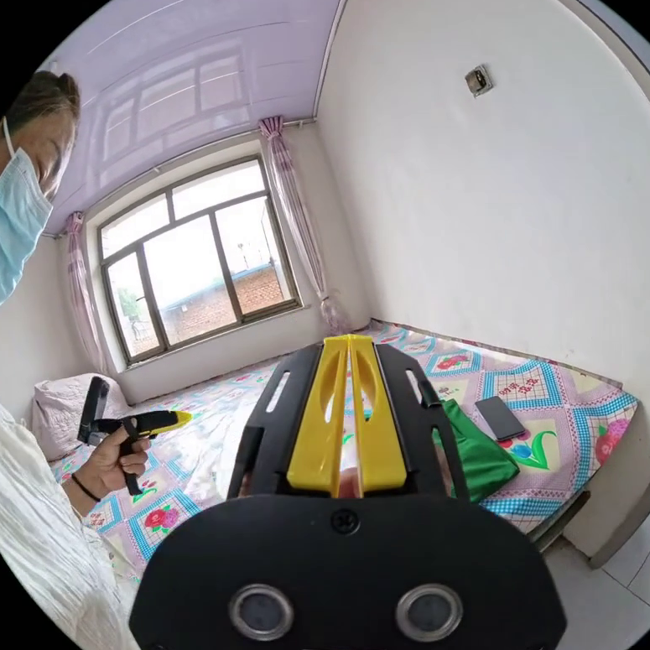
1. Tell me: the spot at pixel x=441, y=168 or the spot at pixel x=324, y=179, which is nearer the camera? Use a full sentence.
Between the spot at pixel x=441, y=168 and the spot at pixel x=324, y=179, the one that comes first in depth is the spot at pixel x=441, y=168.
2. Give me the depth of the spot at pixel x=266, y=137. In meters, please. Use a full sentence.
Along the camera's viewing axis, the spot at pixel x=266, y=137 is 2.38m out.
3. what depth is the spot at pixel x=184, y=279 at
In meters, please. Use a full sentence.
The distance between the lens and the spot at pixel x=184, y=279 is 2.74m.
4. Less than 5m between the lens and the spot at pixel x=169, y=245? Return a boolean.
True
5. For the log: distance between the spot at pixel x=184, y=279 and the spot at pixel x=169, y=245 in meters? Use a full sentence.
distance from the spot at pixel x=184, y=279 to the spot at pixel x=169, y=245 is roughly 0.53m
